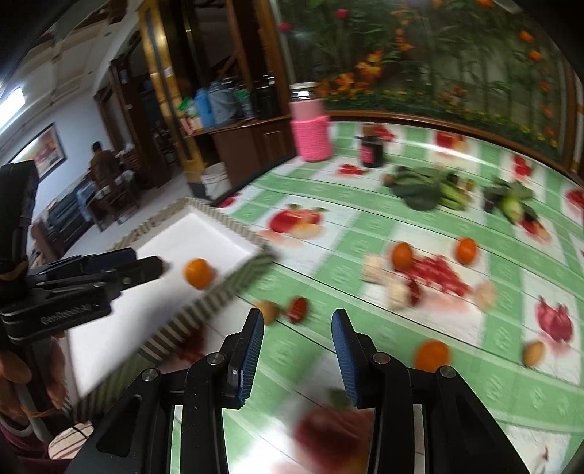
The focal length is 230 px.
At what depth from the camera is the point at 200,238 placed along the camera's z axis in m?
0.319

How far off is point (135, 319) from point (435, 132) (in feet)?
2.195

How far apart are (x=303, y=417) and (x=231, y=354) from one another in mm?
107

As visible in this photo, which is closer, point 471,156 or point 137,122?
point 471,156

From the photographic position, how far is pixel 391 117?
904 mm

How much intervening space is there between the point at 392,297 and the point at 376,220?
14.3 cm

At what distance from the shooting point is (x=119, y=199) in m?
2.464

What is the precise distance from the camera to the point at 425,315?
7.18 inches

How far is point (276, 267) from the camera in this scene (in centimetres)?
26.4

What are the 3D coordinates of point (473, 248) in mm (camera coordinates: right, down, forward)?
(201, -13, 193)

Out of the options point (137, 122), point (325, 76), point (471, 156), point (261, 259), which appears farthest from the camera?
point (137, 122)

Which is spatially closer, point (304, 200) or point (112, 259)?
point (112, 259)

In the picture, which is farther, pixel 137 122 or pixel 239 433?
pixel 137 122

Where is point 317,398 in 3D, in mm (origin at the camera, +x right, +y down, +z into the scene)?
(18, 108, 150)

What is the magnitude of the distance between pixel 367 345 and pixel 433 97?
52.46 inches

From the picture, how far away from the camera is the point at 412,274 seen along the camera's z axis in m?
0.218

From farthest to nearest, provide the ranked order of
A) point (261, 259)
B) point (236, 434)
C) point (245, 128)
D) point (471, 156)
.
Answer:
point (245, 128)
point (471, 156)
point (261, 259)
point (236, 434)

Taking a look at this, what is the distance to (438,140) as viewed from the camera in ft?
1.287

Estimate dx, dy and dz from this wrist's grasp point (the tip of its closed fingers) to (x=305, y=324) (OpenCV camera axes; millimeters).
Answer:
(10, 24, 74)

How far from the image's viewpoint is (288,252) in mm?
278

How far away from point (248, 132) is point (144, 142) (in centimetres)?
269.0

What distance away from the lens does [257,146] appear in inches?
53.78

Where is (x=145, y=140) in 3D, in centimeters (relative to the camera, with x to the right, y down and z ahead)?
(-237.5, -189.4, 264.1)

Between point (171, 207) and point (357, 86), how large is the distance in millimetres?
1193

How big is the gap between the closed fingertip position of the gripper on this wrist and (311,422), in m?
0.087

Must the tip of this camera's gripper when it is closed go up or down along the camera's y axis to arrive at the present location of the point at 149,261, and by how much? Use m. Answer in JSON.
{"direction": "up", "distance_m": 0.035}

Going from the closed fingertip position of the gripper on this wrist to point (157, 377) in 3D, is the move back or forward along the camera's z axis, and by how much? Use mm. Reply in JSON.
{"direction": "back", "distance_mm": 70}
